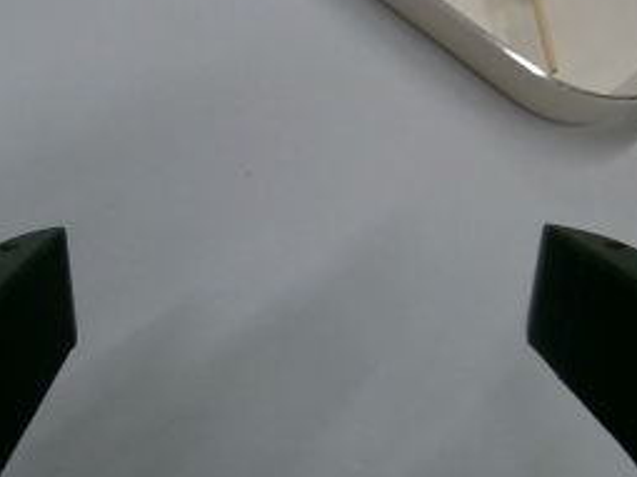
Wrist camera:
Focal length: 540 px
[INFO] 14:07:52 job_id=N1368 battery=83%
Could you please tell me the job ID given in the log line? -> The job ID is N1368.
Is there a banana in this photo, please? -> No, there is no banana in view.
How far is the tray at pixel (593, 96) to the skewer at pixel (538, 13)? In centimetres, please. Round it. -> 6
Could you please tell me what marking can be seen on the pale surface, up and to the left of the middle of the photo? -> A tiny dark speck
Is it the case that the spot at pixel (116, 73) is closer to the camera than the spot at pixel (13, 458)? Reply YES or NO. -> NO.
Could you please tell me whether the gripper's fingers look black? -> Yes, they look black.
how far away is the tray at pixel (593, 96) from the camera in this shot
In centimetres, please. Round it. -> 17
